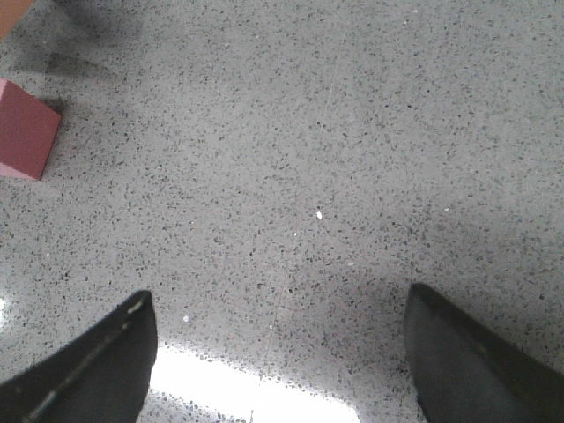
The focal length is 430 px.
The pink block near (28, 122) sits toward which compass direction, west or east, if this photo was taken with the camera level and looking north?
west
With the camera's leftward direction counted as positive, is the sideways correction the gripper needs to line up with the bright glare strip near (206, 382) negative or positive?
positive
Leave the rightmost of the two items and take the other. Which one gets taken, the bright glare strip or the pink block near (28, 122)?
the pink block
